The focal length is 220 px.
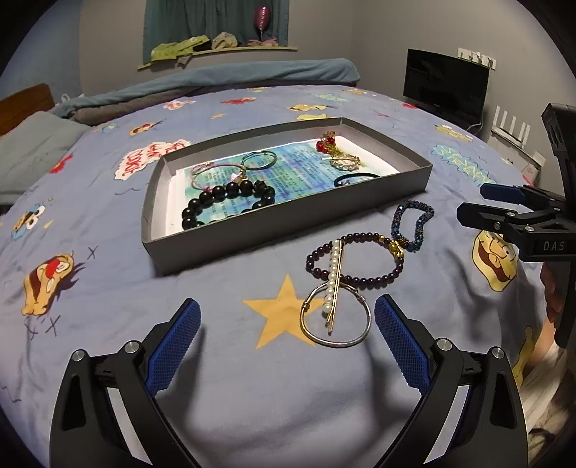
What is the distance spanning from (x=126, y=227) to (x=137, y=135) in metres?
0.442

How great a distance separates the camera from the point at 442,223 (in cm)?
17.9

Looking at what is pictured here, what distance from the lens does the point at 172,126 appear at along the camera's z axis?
48.0 centimetres

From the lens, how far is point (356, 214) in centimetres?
19.6

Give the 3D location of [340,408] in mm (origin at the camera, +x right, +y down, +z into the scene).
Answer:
(29, 95, 91)

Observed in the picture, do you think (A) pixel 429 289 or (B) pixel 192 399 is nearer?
(B) pixel 192 399

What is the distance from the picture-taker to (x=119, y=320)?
115 millimetres

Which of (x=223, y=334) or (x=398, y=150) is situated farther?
(x=398, y=150)

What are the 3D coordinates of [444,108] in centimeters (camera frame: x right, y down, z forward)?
(108.7, -88.1, 107.4)

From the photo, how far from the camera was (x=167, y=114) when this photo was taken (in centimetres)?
59.6

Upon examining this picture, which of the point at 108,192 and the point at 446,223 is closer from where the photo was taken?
the point at 446,223

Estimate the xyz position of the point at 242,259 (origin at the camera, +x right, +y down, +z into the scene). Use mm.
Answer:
(-33, 19, 160)

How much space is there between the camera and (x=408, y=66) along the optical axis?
1171 mm

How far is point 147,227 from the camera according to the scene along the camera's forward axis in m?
0.155

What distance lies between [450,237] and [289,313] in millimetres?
161

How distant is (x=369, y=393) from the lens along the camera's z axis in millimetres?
96

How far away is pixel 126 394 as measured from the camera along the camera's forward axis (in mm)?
39

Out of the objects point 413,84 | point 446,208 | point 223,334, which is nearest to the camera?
point 223,334

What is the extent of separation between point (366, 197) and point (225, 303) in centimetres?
14.5

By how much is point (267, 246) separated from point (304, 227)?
1.36 inches

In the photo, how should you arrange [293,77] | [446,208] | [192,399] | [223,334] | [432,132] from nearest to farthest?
[192,399] < [223,334] < [446,208] < [432,132] < [293,77]

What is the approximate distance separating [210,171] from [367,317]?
0.250 meters

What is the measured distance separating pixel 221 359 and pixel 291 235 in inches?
4.22
